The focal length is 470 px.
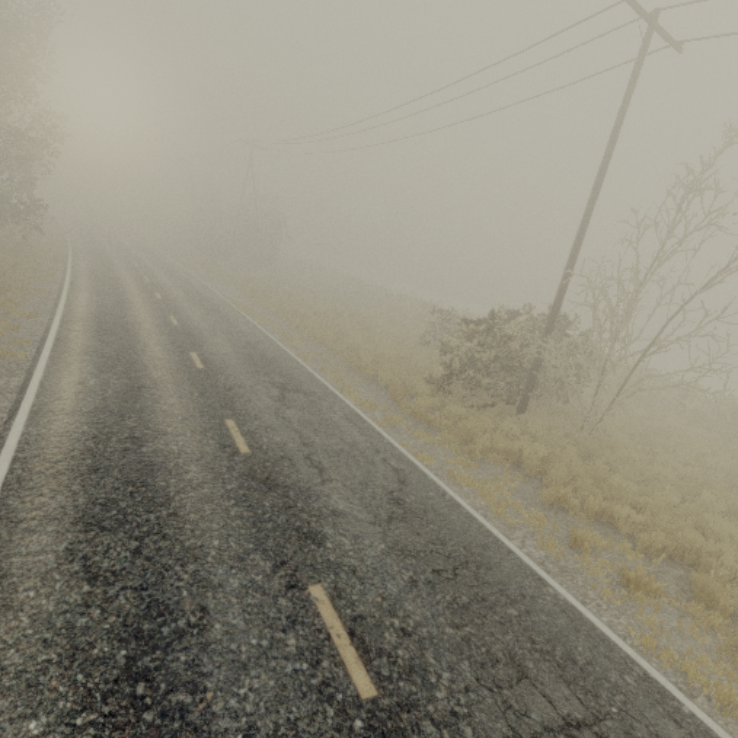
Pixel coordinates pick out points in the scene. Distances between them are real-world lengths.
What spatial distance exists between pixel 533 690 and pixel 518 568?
225 centimetres

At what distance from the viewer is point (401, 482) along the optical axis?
898 centimetres

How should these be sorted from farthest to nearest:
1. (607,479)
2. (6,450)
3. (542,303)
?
(542,303)
(607,479)
(6,450)

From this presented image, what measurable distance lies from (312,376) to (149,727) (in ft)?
36.3

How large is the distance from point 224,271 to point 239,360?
81.3 feet

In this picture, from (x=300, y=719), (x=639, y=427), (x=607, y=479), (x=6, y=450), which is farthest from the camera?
(x=639, y=427)

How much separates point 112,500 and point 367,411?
24.1ft

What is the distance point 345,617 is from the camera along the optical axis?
5394 mm

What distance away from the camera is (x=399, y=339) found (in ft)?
74.4

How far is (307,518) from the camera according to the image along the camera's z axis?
7.08 m

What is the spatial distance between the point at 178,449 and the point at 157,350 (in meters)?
6.30

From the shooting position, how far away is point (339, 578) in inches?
236

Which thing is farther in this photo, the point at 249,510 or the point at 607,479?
the point at 607,479

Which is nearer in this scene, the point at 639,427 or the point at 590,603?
the point at 590,603

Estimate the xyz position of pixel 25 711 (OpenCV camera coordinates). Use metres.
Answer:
(-2.80, 2.78, 3.84)

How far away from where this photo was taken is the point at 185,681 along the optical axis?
4304 millimetres

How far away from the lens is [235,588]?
547 cm

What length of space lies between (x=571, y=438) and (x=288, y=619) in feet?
36.5

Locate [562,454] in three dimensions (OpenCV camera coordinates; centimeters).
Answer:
(523, 231, 1271)

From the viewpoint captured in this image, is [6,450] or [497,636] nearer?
[497,636]

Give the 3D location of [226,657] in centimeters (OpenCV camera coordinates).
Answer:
(-139, 281, 461)

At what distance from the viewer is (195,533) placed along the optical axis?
6.25 metres
